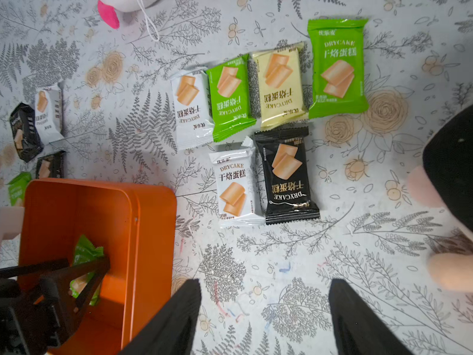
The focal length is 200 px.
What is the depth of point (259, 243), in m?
0.22
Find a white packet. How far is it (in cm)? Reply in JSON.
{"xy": [190, 85], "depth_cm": 23.3}
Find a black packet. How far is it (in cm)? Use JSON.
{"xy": [290, 204], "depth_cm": 19.4}
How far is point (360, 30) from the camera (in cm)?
18.4
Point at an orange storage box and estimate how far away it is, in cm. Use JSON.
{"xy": [142, 219], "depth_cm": 20.7}
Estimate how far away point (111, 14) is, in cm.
25.7
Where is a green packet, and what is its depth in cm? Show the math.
Location: (336, 35)
Opposite edges: (313, 68), (363, 68)
Apparent size = 363 - 313 = 50 px
True size: about 4.4 cm
Distance = focal length * true size / apparent size = 200 * 4.4 / 50 = 17.6 cm
